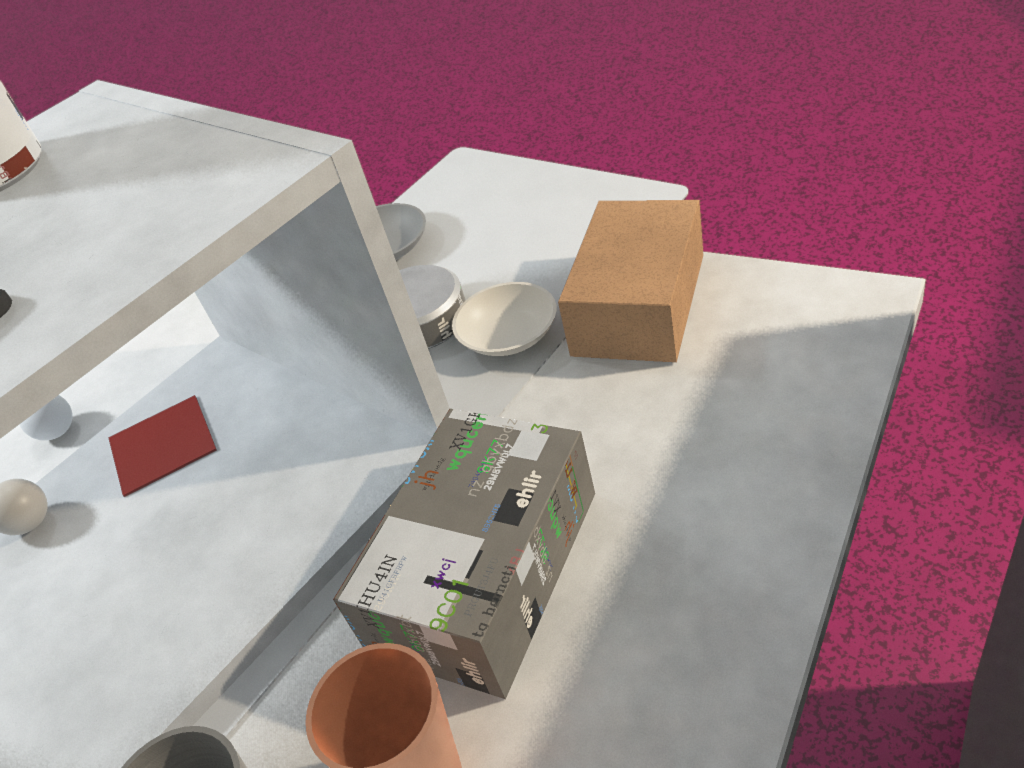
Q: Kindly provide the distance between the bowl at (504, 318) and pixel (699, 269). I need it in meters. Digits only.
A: 0.173
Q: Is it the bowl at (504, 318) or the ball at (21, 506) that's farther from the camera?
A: bowl
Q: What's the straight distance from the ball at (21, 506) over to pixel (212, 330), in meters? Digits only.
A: 0.257
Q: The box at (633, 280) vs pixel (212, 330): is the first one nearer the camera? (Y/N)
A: Y
